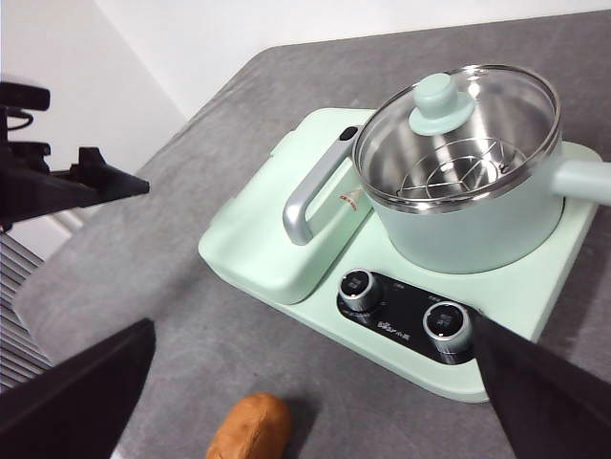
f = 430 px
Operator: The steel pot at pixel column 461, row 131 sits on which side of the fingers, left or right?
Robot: Measured against the claw, the steel pot lies right.
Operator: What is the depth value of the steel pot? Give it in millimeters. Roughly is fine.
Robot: Relative to the camera, the steel pot sits at a depth of 320 millimeters.
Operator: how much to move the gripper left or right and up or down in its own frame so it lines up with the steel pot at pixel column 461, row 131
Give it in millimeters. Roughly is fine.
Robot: The in-plane displacement from the gripper axis to the steel pot at pixel column 461, row 131 amounts to 109 millimeters right and 23 millimeters up.
